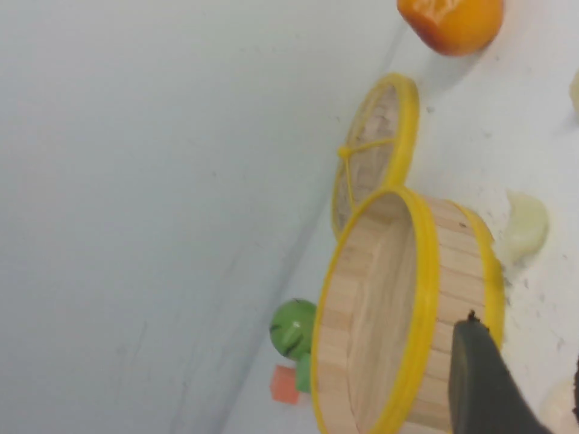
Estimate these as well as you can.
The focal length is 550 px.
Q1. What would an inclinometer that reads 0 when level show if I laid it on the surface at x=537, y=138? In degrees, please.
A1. 0 degrees

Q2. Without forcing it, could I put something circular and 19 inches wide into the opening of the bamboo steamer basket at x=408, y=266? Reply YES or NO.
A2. NO

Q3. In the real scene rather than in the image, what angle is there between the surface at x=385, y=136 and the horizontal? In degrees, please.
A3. 14 degrees

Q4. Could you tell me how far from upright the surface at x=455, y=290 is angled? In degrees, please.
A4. 1 degree

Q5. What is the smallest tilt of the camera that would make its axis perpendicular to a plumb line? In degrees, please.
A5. 13 degrees

